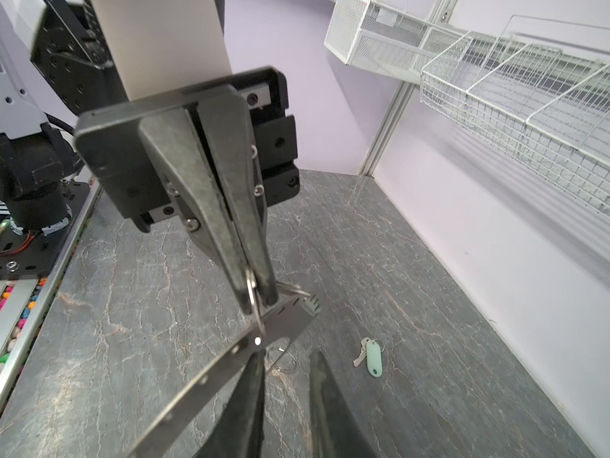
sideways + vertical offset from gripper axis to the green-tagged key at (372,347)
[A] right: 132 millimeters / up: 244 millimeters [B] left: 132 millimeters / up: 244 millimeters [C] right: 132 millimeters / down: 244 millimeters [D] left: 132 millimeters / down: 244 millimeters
C

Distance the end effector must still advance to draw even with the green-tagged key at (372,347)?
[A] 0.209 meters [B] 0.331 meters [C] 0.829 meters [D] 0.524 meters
A

